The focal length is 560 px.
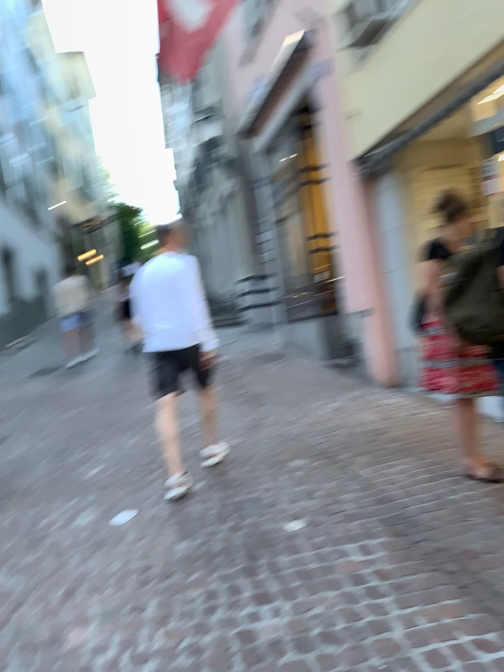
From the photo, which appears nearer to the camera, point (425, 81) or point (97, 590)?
point (97, 590)

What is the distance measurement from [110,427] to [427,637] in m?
3.28

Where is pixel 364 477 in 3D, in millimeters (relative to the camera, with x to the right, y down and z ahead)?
(730, 955, 3586)

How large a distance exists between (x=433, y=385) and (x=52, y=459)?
9.41ft

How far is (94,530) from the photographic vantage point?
318 centimetres

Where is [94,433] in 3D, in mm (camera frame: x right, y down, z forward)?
(-1310, 875, 4691)

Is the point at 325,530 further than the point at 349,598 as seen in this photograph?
Yes

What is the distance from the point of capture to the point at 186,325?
3.73 m

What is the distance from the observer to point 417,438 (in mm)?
4102

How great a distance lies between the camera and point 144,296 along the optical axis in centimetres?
370

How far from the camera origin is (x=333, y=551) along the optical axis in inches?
107

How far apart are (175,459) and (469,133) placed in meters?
3.23

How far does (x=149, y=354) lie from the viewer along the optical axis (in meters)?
3.67

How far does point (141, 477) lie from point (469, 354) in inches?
90.7

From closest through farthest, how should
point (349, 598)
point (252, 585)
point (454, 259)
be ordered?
point (349, 598) < point (252, 585) < point (454, 259)

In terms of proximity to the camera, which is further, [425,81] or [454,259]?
[425,81]

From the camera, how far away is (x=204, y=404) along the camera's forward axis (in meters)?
4.29

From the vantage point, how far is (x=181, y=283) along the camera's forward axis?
12.3 feet

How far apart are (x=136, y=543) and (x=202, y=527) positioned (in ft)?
1.18

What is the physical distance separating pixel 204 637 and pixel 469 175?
3.56 m

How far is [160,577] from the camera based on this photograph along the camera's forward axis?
262cm

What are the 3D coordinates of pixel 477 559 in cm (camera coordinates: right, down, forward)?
(103, 105, 255)

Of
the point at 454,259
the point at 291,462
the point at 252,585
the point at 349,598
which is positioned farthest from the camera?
the point at 291,462
